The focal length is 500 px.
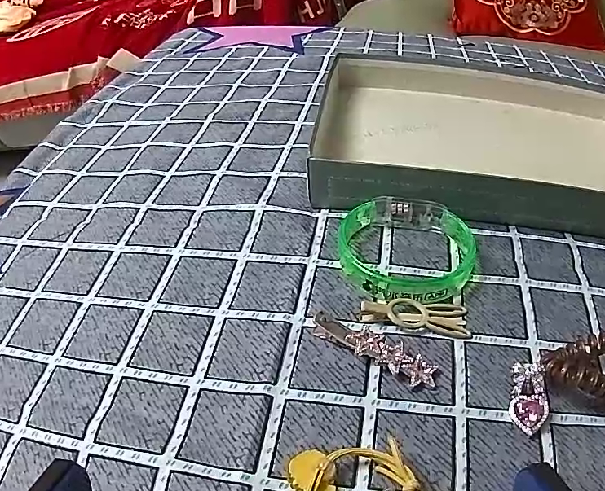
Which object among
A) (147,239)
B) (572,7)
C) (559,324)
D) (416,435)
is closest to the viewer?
(416,435)

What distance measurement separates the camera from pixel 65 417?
204mm

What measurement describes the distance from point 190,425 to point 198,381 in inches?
0.93

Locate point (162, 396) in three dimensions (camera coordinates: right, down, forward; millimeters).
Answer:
(-63, 67, 213)

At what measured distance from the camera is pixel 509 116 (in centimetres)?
42.4

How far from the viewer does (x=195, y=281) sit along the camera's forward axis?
0.889ft

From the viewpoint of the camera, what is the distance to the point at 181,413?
0.675 ft

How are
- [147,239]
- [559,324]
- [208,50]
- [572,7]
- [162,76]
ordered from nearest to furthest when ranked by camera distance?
[559,324]
[147,239]
[162,76]
[208,50]
[572,7]

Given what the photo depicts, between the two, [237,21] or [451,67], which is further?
[237,21]

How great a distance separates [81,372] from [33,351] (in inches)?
1.42

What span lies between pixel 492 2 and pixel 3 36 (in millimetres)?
1449

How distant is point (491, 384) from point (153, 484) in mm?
154

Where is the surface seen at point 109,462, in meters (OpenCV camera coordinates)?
(-0.082, 0.089, 0.186)

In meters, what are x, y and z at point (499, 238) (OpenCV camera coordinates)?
(0.119, -0.006, 0.290)

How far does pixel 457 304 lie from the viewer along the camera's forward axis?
0.825 feet

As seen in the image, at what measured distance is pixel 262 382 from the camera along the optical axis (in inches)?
8.58

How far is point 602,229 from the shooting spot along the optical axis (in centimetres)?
28.7

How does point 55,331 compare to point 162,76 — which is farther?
point 162,76

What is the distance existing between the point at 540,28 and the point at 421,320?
1063 mm

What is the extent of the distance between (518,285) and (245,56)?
1.419 feet

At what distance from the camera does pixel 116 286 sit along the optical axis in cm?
27.0

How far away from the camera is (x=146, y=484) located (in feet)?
0.59

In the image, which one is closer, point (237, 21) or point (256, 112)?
point (256, 112)
